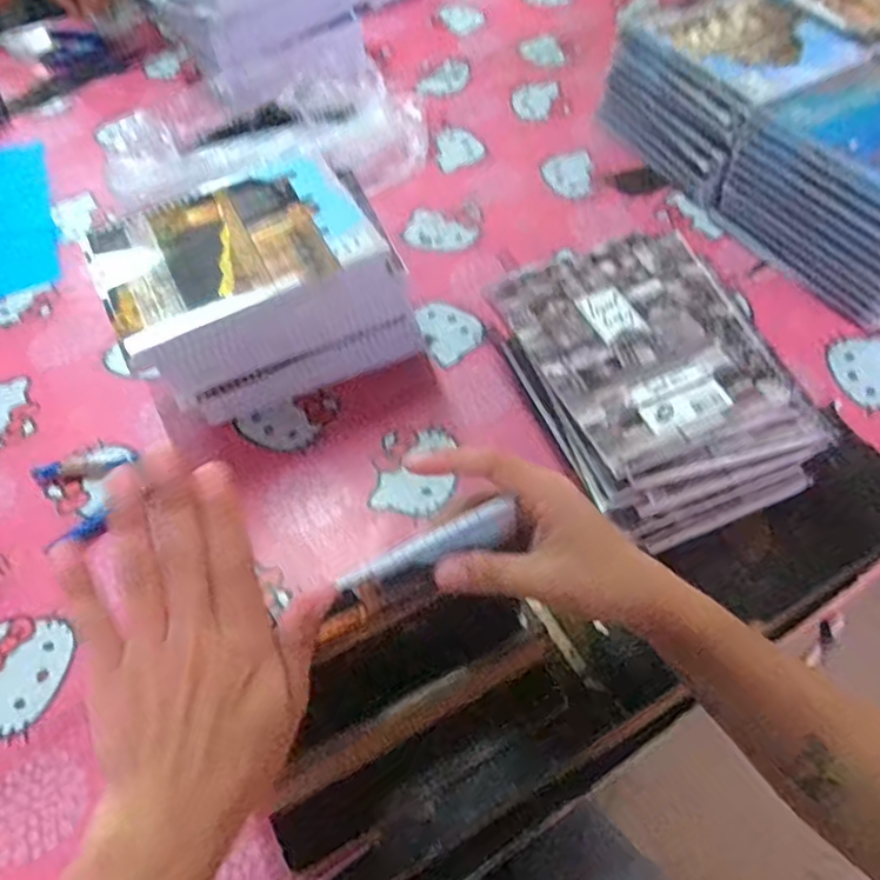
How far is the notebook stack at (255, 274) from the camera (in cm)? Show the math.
Endpoints: (117, 337), (389, 241)
Actual size ≈ 24.1 cm
Size in the image = √((389 − 117)² + (337 − 241)²) = 288 px
Focal length ≈ 680 px
Depth = focal length × actual size / size in the image = 680 × 24.1 / 288 = 56.9 cm
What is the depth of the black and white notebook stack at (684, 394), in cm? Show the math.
Endpoints: (565, 252), (736, 521)
Actual size ≈ 24.9 cm
Size in the image = √((736 − 565)² + (521 − 252)²) = 319 px
Depth = focal length × actual size / size in the image = 680 × 24.9 / 319 = 53.1 cm
